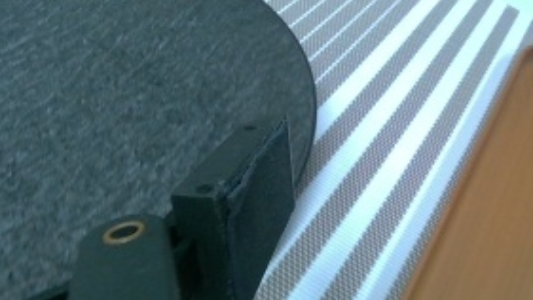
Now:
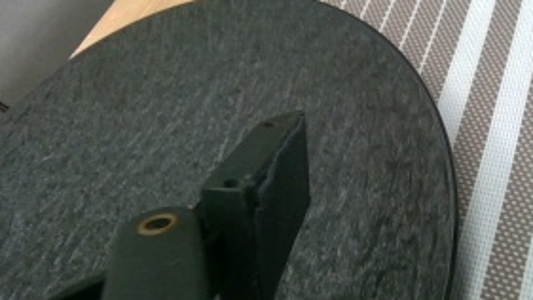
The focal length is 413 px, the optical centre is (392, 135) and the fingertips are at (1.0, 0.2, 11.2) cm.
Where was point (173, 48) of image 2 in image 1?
out of view
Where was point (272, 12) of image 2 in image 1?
out of view
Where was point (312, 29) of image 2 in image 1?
[248, 17]
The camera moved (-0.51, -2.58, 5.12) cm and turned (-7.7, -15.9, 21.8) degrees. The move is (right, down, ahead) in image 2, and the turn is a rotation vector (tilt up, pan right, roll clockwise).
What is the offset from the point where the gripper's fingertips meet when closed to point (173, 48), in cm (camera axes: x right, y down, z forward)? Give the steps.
Match in image 1: out of view, so can't triangulate
Depth by eye ≈ 19.2 cm
Right of the camera = (x - centre x) × depth / focal length = (173 - 392) × 19.2 / 413 = -10.2 cm
Down from the camera = (y - centre y) × depth / focal length = (48 - 135) × 19.2 / 413 = -4.0 cm
From the fingertips = (right, down, depth) - fingertips = (-10.2, -4.0, 19.2) - (1.0, 0.2, 11.2) = (-11.2, -4.2, 8.0) cm
If I closed now, would that point be between the fingertips? no
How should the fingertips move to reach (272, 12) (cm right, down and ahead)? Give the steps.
Match in image 1: out of view, so can't triangulate
Depth by eye ≈ 18.4 cm
Right of the camera = (x - centre x) × depth / focal length = (272 - 392) × 18.4 / 413 = -5.3 cm
Down from the camera = (y - centre y) × depth / focal length = (12 - 135) × 18.4 / 413 = -5.5 cm
From the fingertips = (right, down, depth) - fingertips = (-5.3, -5.5, 18.4) - (1.0, 0.2, 11.2) = (-6.3, -5.7, 7.2) cm
If I closed now, would that point be between the fingertips? no
